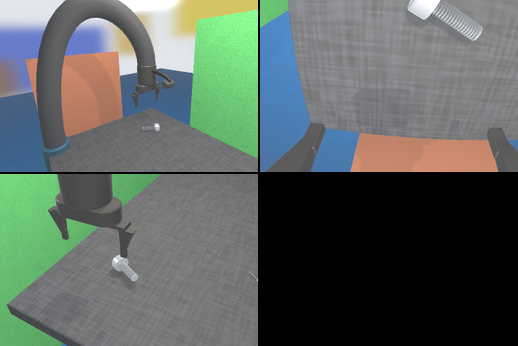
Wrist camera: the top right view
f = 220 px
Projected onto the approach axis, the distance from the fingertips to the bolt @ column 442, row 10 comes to 0.072 meters.
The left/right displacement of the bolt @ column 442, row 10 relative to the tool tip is 0.028 meters right.
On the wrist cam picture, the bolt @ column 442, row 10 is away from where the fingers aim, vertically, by 0.056 meters up.
